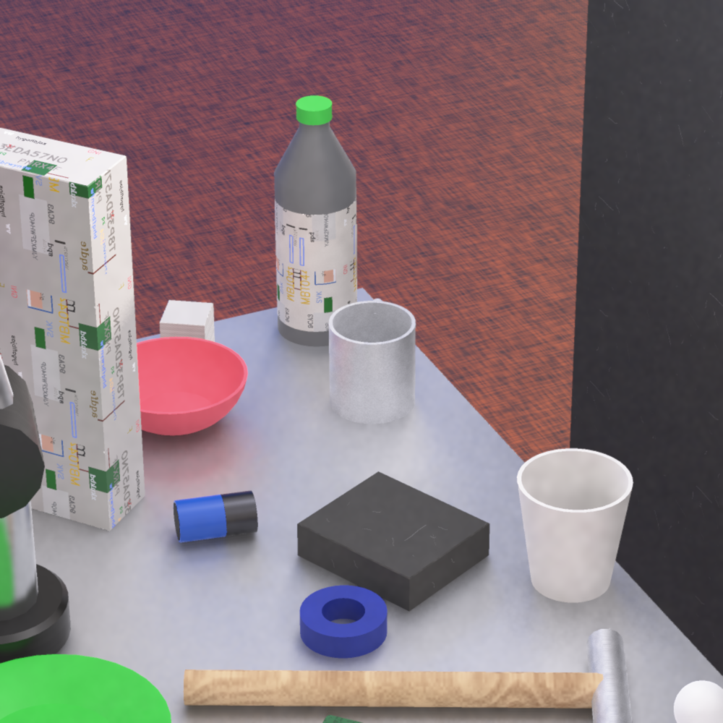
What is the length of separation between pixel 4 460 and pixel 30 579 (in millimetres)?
124

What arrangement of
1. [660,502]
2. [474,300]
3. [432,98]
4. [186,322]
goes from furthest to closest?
1. [432,98]
2. [474,300]
3. [660,502]
4. [186,322]

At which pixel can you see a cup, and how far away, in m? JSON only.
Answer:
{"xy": [572, 520], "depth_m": 1.963}

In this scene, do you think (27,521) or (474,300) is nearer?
(27,521)

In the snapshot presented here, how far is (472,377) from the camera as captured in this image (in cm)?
345.8

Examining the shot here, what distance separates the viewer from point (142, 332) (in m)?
3.559

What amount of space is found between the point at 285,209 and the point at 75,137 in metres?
1.826

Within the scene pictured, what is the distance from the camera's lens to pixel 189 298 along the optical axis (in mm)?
3636

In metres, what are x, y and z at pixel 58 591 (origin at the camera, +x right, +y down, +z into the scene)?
(-0.221, 0.169, 1.971)

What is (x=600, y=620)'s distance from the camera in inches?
78.58

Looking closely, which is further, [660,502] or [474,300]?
[474,300]

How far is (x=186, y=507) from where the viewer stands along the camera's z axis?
6.789ft

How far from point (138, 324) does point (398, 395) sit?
1393 mm

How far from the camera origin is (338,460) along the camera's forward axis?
218.3 centimetres

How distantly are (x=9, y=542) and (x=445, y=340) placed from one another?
167.5 cm

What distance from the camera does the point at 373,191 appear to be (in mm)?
3902

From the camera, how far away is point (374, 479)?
2.103 meters

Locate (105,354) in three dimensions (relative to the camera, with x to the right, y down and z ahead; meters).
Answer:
(-0.192, -0.005, 2.026)
